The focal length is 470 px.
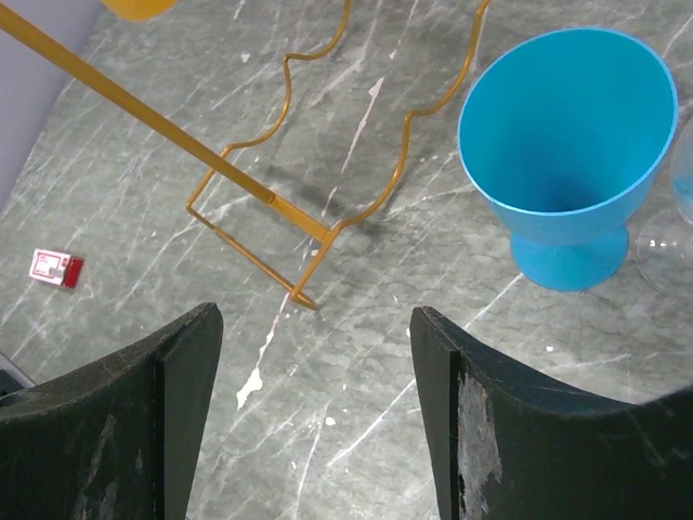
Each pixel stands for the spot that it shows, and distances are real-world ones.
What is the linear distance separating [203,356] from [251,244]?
325mm

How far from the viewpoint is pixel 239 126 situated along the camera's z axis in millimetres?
495

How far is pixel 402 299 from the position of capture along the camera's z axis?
1.218 feet

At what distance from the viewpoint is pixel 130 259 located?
0.51m

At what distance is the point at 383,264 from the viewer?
0.39 meters

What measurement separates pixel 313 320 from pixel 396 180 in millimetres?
136

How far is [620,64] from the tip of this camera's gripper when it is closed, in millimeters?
169

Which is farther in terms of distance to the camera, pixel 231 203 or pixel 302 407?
pixel 231 203

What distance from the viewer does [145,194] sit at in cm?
52.7

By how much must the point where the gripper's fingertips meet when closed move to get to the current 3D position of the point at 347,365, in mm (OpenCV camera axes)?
(10, 66, 226)

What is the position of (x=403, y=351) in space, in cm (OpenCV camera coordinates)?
(4.3, 7.0, 36.0)

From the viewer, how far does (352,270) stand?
0.40 m

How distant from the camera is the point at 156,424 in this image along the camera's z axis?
9.5cm

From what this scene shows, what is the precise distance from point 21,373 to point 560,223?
0.60m

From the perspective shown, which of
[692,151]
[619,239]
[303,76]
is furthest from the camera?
[303,76]

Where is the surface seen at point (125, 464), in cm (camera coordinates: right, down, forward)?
(-3.9, 3.6, 8.1)

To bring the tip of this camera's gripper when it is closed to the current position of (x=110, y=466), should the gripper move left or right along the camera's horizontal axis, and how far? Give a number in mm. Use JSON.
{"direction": "left", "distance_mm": 29}

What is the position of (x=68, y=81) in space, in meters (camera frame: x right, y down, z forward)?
(-0.402, -0.257, 0.660)

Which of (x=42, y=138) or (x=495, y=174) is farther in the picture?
(x=42, y=138)

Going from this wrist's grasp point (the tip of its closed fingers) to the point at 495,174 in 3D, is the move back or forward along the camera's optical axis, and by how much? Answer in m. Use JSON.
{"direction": "forward", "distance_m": 0.094}

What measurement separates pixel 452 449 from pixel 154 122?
261 millimetres

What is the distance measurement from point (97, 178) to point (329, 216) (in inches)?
13.27

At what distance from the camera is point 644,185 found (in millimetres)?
181

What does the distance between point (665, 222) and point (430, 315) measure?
0.867 ft

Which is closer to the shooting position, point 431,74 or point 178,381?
point 178,381

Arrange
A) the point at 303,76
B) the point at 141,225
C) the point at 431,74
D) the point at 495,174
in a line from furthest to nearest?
1. the point at 141,225
2. the point at 303,76
3. the point at 431,74
4. the point at 495,174

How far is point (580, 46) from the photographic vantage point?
0.20m
